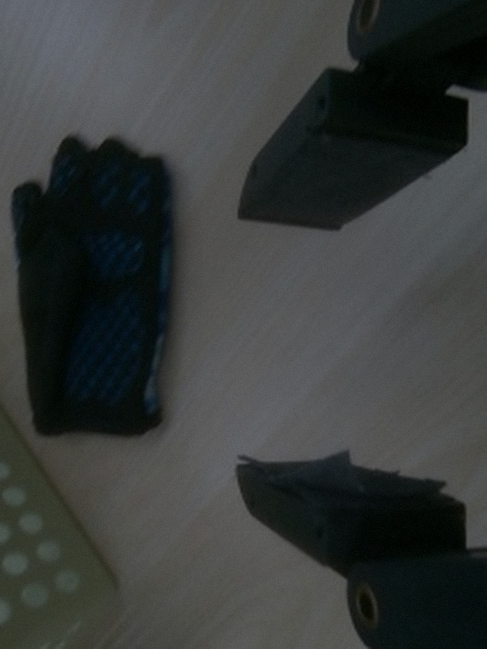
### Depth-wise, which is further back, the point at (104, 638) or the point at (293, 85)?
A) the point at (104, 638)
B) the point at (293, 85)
A

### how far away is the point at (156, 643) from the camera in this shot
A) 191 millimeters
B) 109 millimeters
A

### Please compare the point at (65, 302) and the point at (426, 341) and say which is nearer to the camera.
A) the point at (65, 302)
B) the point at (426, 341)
B

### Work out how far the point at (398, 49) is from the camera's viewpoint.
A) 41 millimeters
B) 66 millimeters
B

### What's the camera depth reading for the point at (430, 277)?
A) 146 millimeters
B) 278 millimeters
A

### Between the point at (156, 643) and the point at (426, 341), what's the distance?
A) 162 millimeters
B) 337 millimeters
A

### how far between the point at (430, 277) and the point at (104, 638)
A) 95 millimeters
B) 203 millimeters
B

